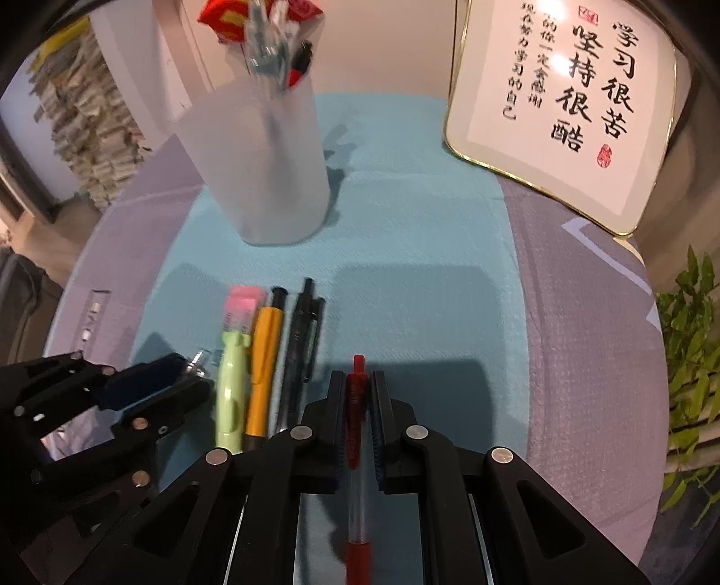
**What's the depth of point [233, 327] in this frame? Answer in meters.**
0.136 metres

**What's the depth of point [428, 201] in this frame? Answer in meters.**
0.177 metres

**What's the depth of point [421, 366] in this frame? Answer in meters.**
0.132 metres

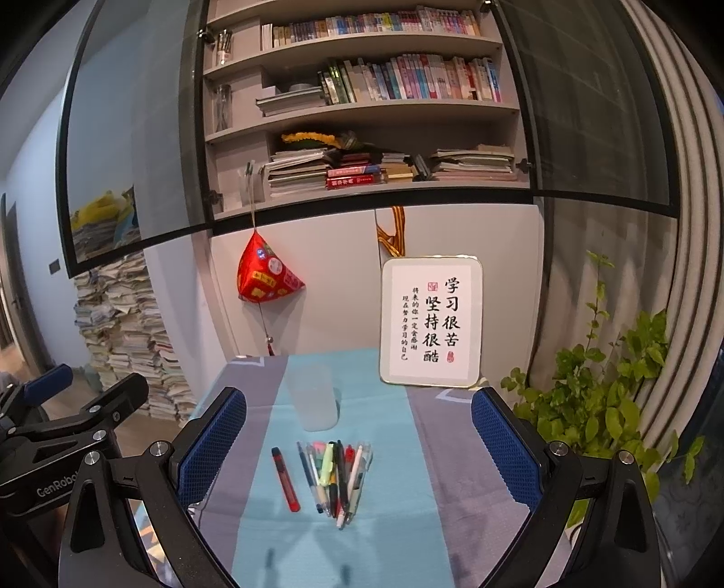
**What's the depth of point [305, 178] in this frame? Answer in meters.**
0.757 metres

**What's the depth of point [364, 294] in this frame? Answer in meters.**
0.823 metres

**What's the depth of point [206, 275] in this frame? Answer in meters.**
0.772 metres

